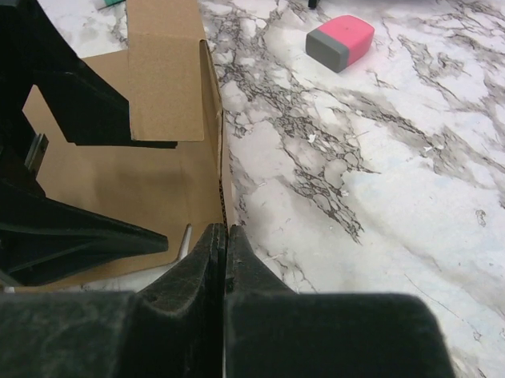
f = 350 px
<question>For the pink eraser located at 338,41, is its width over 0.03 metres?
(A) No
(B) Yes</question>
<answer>(B) Yes</answer>
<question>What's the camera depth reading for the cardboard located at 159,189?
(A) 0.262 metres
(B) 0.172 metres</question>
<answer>(A) 0.262 metres</answer>
